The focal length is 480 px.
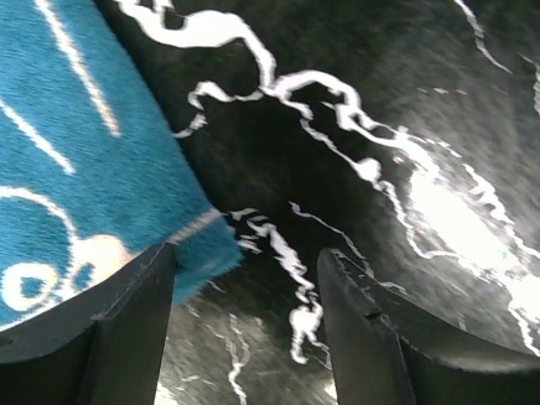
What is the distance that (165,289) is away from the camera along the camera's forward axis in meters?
0.137

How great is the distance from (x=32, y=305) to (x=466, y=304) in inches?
5.63

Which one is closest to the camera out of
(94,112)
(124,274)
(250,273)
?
(124,274)

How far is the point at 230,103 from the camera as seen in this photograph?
163 mm

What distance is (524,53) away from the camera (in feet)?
0.486

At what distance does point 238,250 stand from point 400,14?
0.297 ft

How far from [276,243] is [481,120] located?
3.01 inches

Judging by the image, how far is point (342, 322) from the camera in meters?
0.121

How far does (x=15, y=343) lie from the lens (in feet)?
0.238

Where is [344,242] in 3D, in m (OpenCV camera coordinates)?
(0.025, 0.013, 0.164)

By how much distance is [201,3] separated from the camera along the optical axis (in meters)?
0.160

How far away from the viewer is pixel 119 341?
0.298ft

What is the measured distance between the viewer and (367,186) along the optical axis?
0.160m

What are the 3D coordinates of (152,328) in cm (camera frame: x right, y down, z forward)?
(-3.0, 3.2, 12.1)

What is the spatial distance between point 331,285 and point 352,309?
0.089ft

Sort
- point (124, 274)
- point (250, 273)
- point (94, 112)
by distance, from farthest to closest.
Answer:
point (250, 273)
point (94, 112)
point (124, 274)

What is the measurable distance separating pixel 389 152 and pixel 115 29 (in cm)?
10.2

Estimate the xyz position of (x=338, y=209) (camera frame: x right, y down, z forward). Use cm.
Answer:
(2.3, 0.2, 16.2)

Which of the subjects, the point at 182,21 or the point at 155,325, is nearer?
the point at 155,325

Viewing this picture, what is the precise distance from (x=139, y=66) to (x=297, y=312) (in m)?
0.102

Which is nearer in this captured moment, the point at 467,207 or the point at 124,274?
the point at 124,274

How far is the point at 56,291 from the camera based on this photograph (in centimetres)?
15.5
